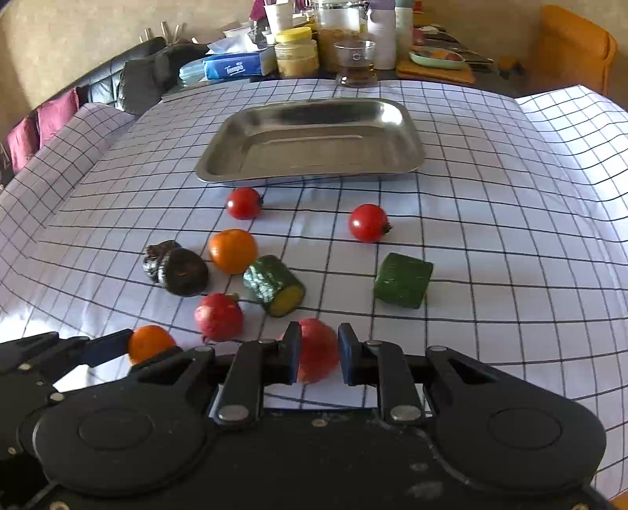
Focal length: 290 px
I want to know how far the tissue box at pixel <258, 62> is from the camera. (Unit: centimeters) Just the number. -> 51.5
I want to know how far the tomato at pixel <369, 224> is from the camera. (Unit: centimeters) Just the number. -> 24.0
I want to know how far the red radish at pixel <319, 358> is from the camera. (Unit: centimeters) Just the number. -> 17.0
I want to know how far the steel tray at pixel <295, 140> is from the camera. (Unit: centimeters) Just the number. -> 37.7
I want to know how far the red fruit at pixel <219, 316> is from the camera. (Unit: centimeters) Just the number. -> 19.2
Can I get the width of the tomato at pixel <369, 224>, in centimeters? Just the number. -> 3.3
